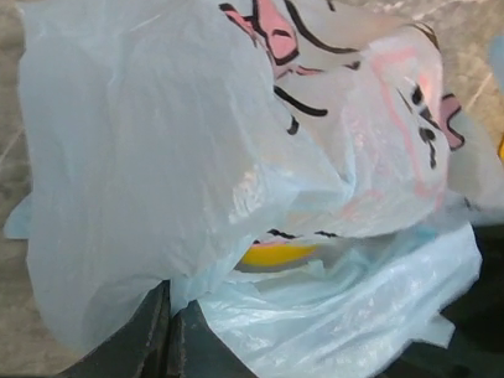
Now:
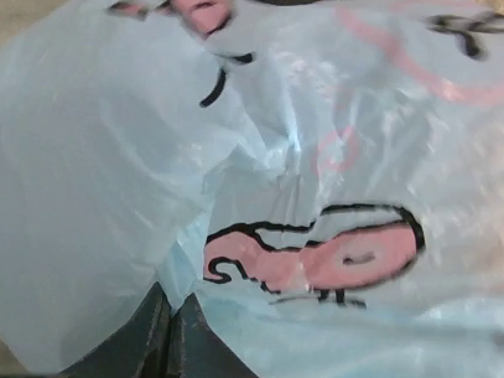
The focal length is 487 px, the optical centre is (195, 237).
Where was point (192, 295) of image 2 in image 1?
moved
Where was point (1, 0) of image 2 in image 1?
out of view
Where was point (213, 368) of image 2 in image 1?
on the gripper
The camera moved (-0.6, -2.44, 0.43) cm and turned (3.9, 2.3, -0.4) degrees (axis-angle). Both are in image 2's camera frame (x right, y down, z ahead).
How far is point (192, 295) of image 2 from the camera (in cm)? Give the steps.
Same point in image 1: it moved, so can't triangulate
Depth ≈ 13.4 cm
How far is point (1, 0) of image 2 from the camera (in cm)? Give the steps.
Same point in image 1: out of view, so can't triangulate
Depth ≈ 18.6 cm
